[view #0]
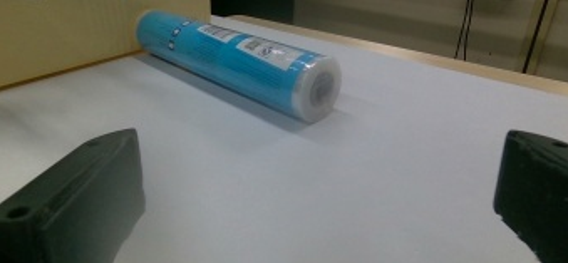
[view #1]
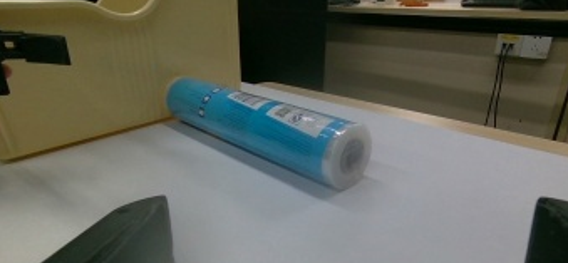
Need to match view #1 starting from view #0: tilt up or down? Up
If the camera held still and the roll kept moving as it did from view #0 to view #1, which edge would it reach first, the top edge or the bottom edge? The bottom edge
